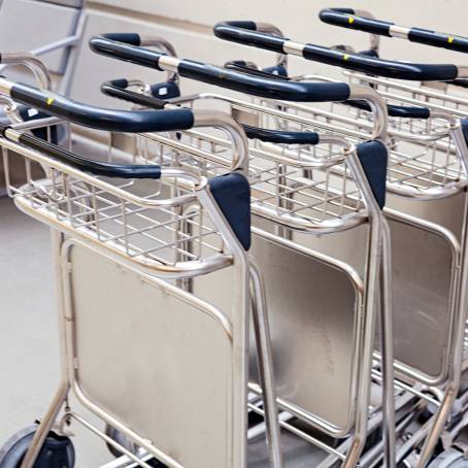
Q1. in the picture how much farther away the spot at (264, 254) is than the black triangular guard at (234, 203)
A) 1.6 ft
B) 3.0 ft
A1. A

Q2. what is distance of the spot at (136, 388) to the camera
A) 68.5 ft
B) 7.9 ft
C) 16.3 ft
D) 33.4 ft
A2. B

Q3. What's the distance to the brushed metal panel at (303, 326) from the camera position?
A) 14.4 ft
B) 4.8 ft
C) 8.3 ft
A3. C

